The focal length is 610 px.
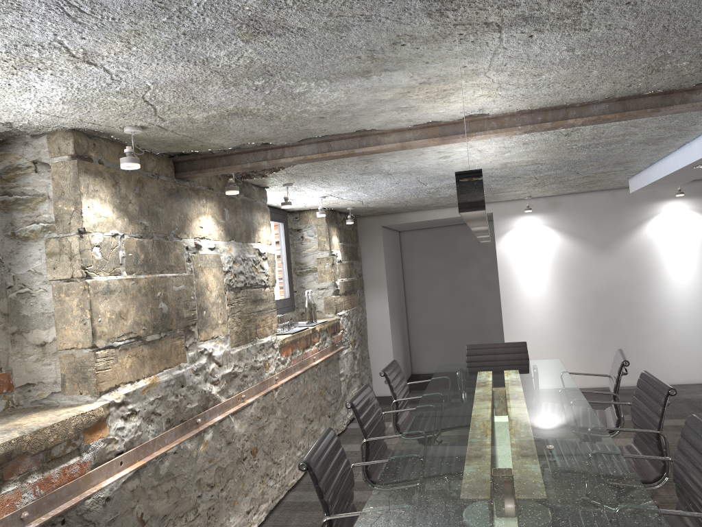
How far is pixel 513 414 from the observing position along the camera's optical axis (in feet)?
10.1

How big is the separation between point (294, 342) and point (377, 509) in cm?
268

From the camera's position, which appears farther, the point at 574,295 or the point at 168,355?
the point at 574,295

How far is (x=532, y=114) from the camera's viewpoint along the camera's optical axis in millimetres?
2753

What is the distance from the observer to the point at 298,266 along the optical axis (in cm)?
602

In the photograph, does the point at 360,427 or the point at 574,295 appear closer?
the point at 360,427

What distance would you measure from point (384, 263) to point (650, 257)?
2903 millimetres

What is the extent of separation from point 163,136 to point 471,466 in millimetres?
1866

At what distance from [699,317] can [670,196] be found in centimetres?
132

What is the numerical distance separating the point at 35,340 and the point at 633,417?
2909 millimetres

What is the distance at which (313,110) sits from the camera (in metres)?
2.42

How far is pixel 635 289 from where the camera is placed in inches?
259

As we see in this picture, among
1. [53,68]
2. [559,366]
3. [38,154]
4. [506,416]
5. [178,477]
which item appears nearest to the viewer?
[53,68]

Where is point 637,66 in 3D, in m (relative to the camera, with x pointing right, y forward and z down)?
(1.05, 2.22, -0.72)

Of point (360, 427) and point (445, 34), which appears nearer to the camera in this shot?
point (445, 34)

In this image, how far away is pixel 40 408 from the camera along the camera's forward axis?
238 centimetres

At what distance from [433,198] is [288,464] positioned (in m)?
2.97

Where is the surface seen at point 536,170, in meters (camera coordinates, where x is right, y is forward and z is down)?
(1.43, 4.68, -0.71)

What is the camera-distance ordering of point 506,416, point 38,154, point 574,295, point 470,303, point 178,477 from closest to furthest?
point 38,154 < point 178,477 < point 506,416 < point 574,295 < point 470,303

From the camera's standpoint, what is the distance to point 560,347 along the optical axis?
22.2 feet

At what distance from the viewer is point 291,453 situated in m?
4.34

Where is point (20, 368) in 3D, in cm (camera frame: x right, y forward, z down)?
(-131, 241, 42)

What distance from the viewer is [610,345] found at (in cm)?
664
